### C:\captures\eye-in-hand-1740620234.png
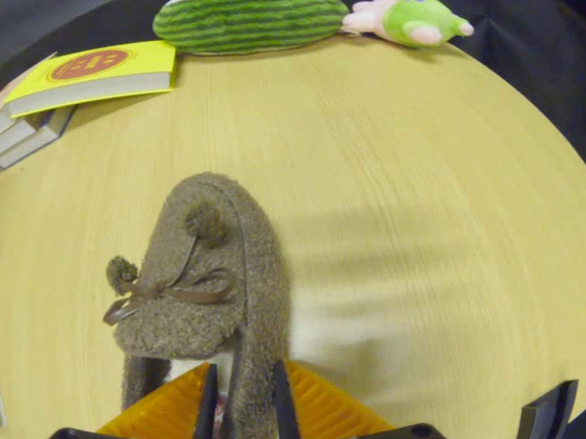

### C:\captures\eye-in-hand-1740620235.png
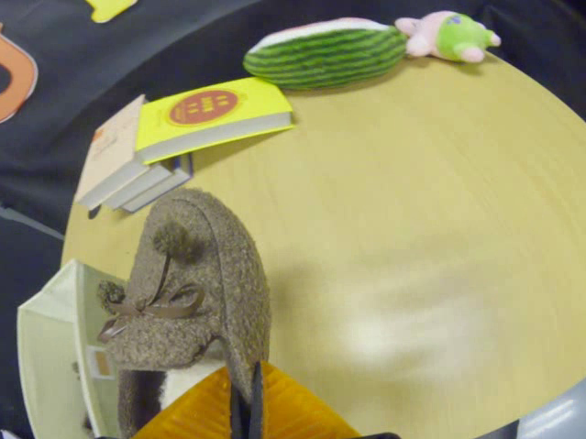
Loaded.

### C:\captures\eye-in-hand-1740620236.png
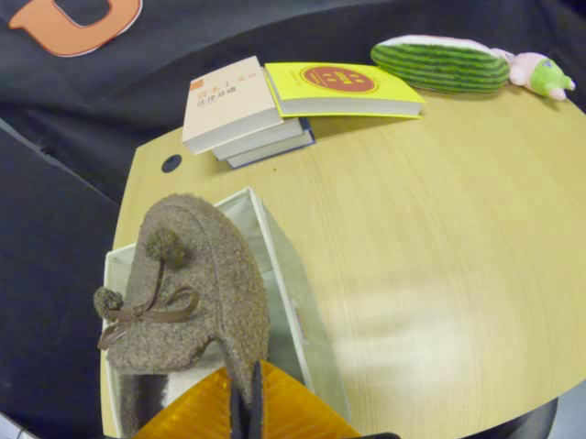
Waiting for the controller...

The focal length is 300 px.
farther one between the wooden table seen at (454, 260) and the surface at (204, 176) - the surface at (204, 176)
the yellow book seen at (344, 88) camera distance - 48.4 cm
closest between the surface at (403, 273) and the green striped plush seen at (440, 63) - the surface at (403, 273)
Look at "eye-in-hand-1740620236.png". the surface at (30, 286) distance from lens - 59.5 cm
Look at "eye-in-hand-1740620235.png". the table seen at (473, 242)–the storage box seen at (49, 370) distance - 60.7 cm
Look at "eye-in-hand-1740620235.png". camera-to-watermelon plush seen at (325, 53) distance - 43.4 cm
